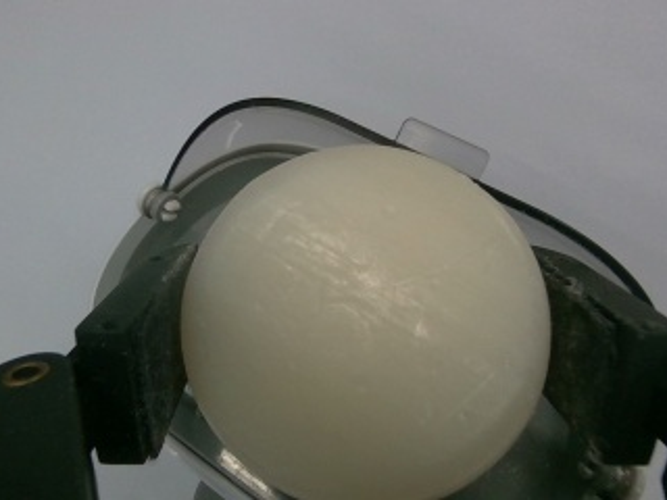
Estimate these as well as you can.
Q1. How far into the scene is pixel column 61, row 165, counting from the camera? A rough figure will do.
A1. 19 cm.

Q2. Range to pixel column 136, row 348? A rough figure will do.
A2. 7 cm.

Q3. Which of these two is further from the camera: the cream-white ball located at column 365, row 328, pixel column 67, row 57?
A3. Pixel column 67, row 57.

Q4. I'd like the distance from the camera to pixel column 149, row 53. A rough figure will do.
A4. 20 cm.

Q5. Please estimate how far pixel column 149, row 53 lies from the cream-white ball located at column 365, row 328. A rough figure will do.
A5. 19 cm.

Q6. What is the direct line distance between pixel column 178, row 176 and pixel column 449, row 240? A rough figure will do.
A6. 8 cm.

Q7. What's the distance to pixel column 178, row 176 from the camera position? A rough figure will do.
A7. 12 cm.

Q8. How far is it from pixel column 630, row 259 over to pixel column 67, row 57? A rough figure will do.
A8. 25 cm.

